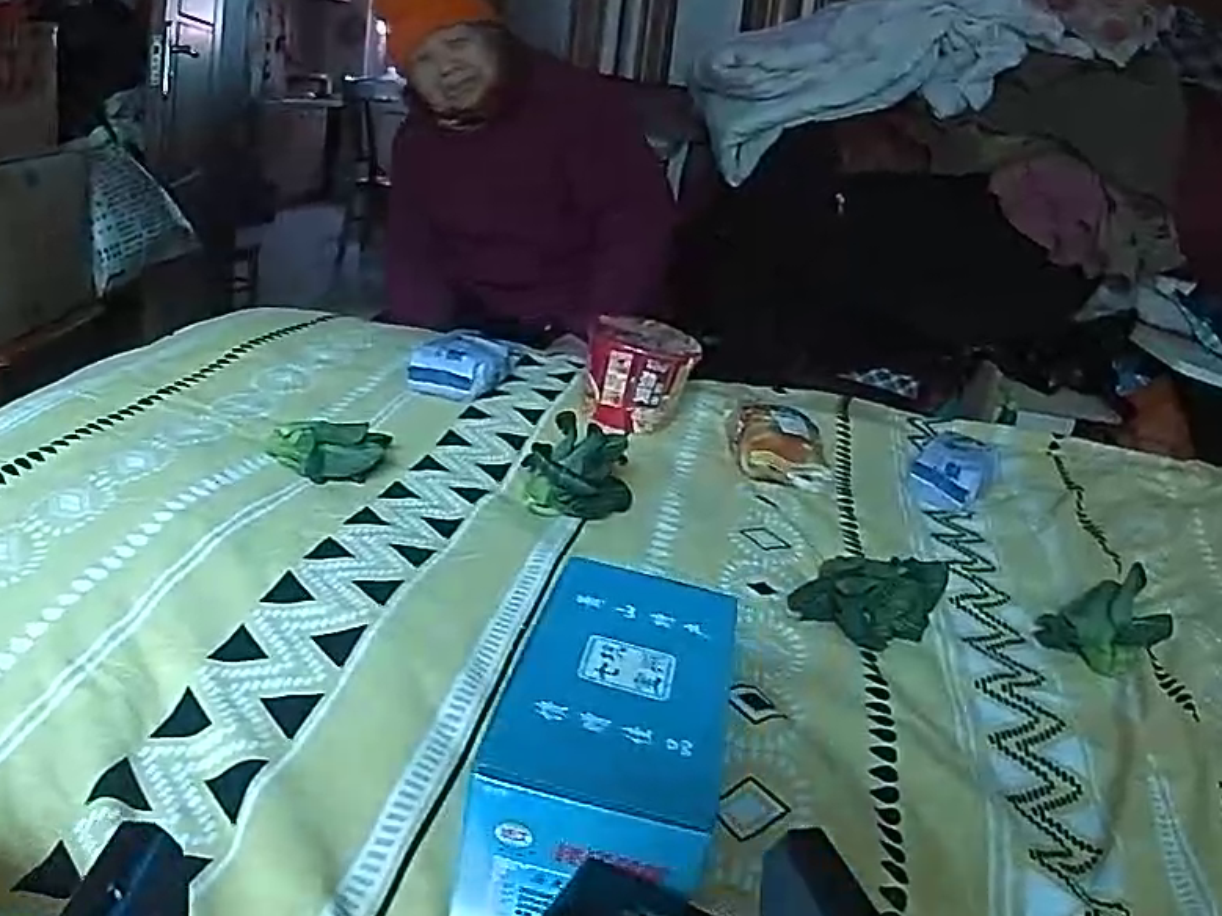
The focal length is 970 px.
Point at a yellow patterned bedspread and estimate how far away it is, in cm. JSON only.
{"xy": [72, 617], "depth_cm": 59.2}
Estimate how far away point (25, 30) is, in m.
1.42
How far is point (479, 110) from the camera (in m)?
1.37
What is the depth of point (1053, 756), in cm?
59.2
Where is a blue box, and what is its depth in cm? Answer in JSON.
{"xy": [604, 745], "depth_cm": 32.2}
